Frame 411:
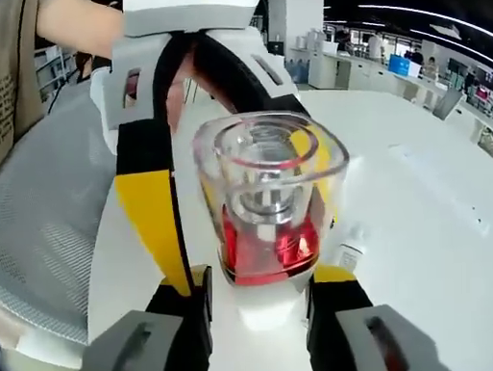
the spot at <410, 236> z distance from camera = 19.4cm
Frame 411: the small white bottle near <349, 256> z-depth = 16.5cm
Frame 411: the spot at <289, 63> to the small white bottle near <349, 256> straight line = 460.2cm
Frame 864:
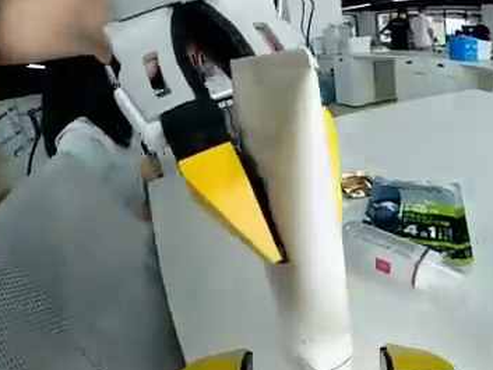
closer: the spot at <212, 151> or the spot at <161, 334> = the spot at <212, 151>
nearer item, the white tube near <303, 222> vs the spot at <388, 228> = the white tube near <303, 222>
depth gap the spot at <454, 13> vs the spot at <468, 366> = 371.0cm
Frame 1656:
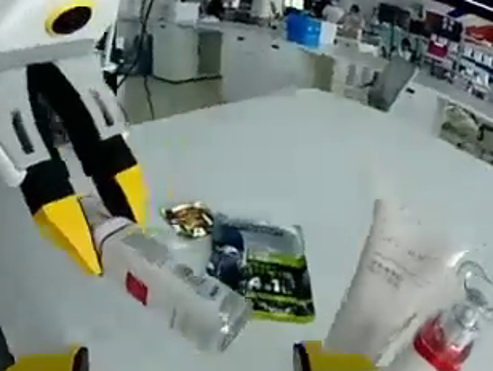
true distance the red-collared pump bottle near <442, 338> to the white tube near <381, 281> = 5.3cm
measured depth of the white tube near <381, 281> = 18.6cm
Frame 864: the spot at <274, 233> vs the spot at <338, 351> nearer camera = the spot at <274, 233>
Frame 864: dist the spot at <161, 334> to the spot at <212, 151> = 20.4cm
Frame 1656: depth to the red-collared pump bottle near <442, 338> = 15.7cm
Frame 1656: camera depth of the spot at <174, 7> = 322.2cm
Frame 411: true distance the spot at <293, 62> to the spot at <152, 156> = 461.4cm
